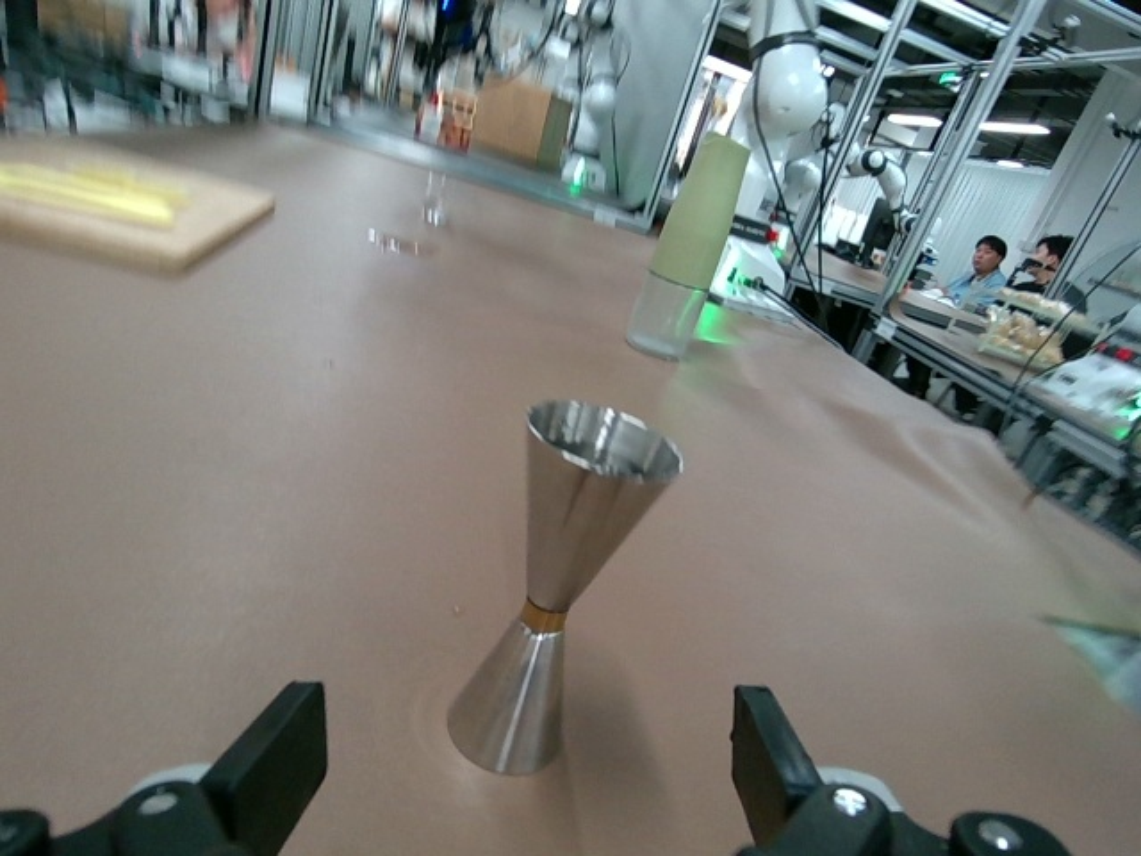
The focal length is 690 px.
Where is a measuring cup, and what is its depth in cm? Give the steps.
Position in the image: (562, 573)
Endpoints: (516, 775), (614, 408)
Span in pixels = sqrt((614 - 516)^2 + (775 - 408)^2) = 380 px
Real span: about 12.5 cm
Depth = focal length * real span / span in pixels = 690 * 12.5 / 380 = 22.7 cm
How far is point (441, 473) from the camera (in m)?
0.39
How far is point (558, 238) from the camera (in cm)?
137.3
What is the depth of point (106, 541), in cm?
26.2
